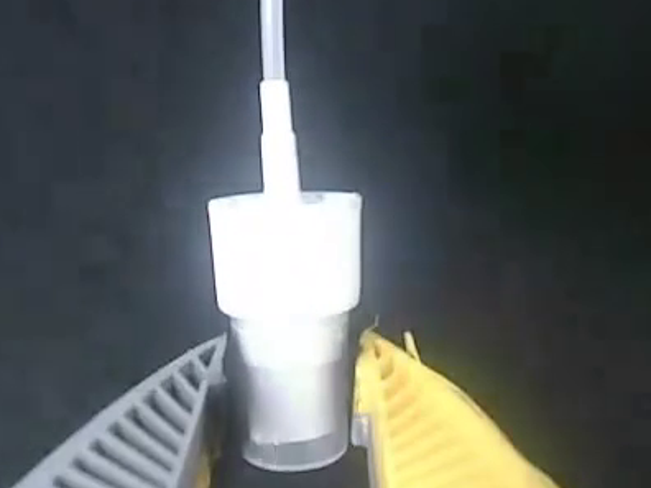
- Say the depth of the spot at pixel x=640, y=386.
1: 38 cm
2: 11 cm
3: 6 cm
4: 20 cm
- 4
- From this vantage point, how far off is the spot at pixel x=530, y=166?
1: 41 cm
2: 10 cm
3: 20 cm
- 3
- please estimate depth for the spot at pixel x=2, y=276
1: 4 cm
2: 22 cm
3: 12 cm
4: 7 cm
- 2
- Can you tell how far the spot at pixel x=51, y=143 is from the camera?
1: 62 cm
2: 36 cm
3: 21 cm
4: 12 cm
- 3
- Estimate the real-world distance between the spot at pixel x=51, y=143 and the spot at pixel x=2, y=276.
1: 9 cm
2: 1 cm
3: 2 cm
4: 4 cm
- 4
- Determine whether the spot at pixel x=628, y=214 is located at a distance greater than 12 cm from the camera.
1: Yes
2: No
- 1
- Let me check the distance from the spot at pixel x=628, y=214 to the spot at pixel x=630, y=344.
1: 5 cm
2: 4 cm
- 2
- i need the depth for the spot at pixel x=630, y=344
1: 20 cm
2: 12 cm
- 1
